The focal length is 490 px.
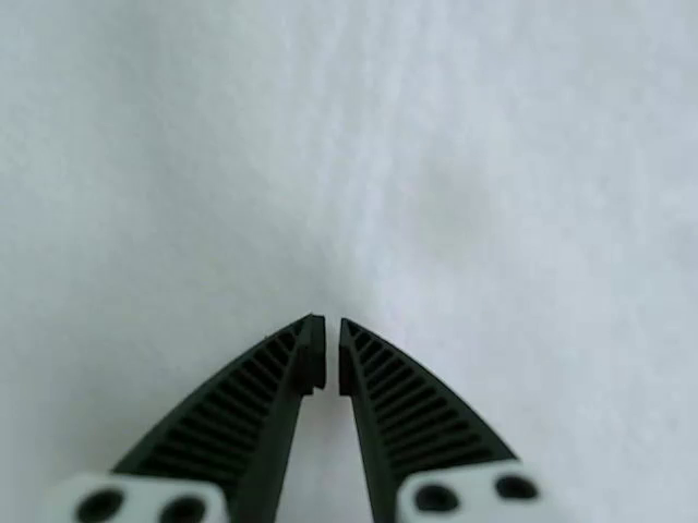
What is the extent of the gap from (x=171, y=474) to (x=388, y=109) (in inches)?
4.07

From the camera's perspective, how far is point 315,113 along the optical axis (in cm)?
14.2

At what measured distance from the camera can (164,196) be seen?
6.02 inches

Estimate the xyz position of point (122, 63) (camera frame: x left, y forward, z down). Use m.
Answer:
(0.071, 0.155, -0.062)

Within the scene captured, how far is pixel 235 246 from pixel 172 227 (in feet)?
0.071

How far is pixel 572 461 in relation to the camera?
128mm

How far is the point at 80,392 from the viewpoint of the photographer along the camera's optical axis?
161 millimetres

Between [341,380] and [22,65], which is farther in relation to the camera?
[22,65]

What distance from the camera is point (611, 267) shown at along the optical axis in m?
0.125

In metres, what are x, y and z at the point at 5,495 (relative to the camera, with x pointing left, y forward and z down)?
(0.119, 0.168, 0.081)

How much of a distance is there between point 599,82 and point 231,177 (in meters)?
0.103

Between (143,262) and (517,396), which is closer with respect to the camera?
(517,396)

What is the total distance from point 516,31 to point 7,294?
178 mm

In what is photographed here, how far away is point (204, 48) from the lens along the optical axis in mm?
149

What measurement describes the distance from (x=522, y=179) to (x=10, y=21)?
0.570 ft

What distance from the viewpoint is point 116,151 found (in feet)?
0.513

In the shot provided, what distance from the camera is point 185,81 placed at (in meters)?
0.150

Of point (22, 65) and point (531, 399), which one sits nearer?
point (531, 399)

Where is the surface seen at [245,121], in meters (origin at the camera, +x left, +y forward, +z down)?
(0.031, 0.147, -0.041)

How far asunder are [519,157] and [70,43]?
14.5 centimetres

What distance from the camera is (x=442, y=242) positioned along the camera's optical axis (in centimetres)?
13.4
